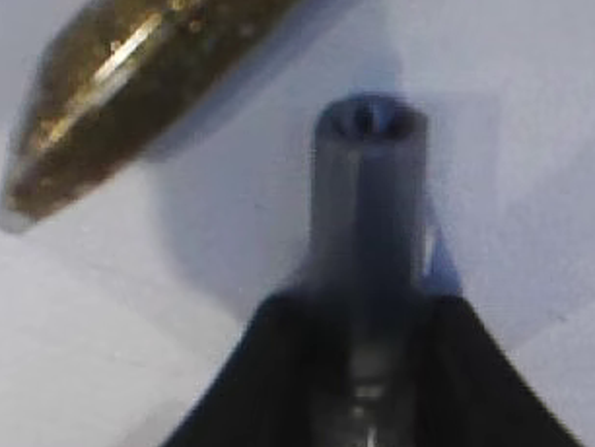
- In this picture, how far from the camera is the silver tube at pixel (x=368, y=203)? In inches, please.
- Roughly 3.9 in from the viewpoint.
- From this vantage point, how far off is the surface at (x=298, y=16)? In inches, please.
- 3.8 in.
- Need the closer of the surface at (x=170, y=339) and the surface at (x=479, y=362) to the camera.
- That's the surface at (x=479, y=362).
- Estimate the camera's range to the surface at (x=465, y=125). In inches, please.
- Roughly 4.0 in from the viewpoint.
